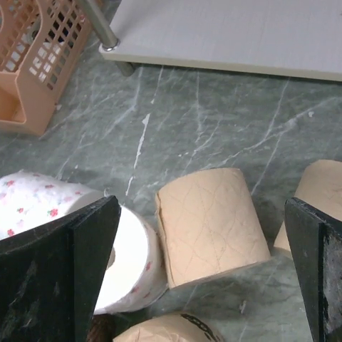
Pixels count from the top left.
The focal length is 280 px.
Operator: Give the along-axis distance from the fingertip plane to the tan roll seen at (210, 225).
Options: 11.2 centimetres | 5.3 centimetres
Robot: 5.3 centimetres
